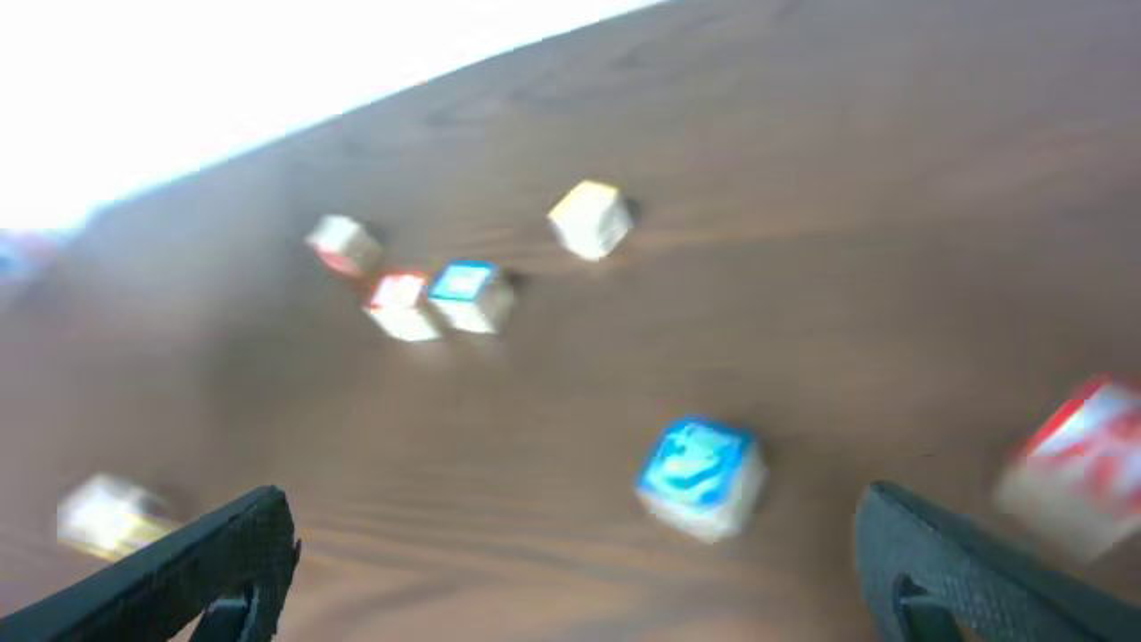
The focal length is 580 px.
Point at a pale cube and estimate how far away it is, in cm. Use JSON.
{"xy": [343, 241], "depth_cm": 42.9}
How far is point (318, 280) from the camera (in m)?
0.47
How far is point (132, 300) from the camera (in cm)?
61.6
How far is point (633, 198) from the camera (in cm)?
36.4
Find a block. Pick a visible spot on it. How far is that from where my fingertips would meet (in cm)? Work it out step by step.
Where the fingertips would meet: pixel (564, 531), depth ≈ 9.5 cm
Block: pixel (473, 295), depth ≈ 32.9 cm
Forward = object depth - fingertip depth = 32.9 - 9.5 = 23.4 cm
Right of the fingertips ≈ -5.2 cm
Down from the fingertips ≈ -4.8 cm
Distance = √(forward² + right² + down²) = √(23.4² + (-5.2)² + (-4.8)²) = 24.4 cm
